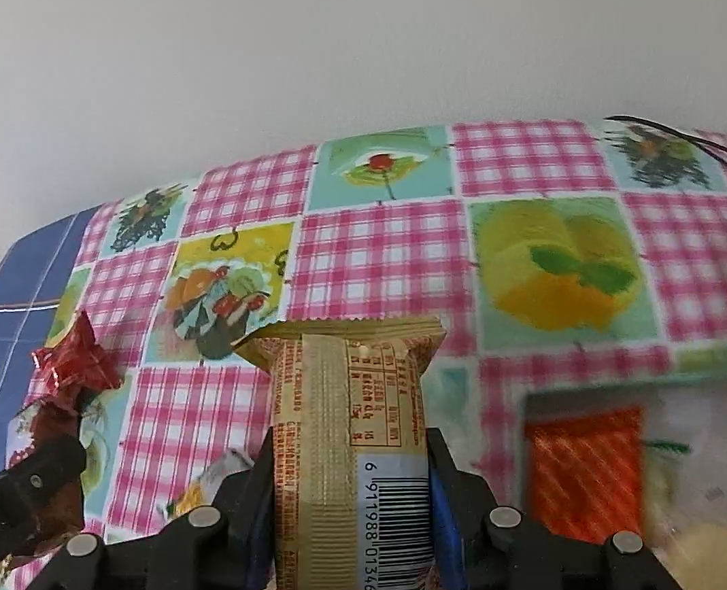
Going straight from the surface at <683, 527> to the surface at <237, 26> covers 46 centimeters.
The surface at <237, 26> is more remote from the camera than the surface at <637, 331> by 8 centimeters.
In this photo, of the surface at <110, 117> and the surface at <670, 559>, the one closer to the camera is the surface at <670, 559>.
